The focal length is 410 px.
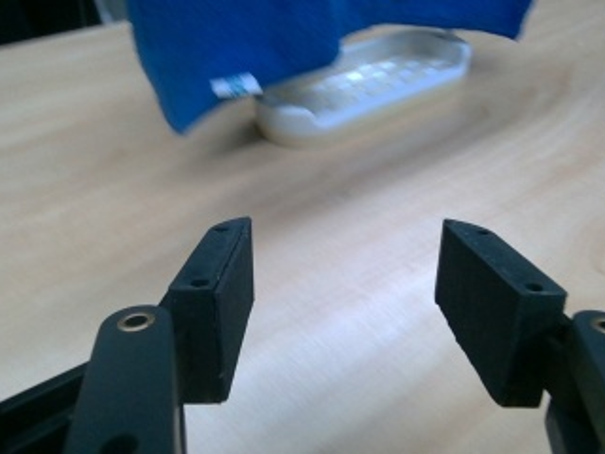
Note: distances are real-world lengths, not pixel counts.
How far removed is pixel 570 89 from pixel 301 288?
26.4 cm

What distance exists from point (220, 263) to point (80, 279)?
14.1 centimetres

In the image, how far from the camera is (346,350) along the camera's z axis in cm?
16.0

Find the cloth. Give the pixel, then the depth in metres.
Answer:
(284, 44), 0.212 metres

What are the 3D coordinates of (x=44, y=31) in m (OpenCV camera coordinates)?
(-1.040, -0.789, 1.654)

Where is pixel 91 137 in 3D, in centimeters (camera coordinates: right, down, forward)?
(-14.1, -6.0, 27.5)

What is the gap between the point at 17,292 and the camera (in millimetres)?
186

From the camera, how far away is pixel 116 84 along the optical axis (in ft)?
1.08

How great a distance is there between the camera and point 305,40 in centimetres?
21.6

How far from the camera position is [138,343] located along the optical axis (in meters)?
0.06

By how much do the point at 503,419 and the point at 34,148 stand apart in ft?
0.98

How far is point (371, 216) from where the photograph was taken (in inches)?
8.33

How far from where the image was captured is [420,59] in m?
0.31

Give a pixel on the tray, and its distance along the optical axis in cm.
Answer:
[379, 80], 29.1 cm

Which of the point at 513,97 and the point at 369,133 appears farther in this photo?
the point at 513,97

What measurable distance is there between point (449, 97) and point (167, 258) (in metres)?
0.22

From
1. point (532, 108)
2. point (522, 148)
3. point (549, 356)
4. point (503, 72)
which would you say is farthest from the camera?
point (503, 72)

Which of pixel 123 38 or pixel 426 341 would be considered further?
pixel 123 38

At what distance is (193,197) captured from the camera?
227 mm
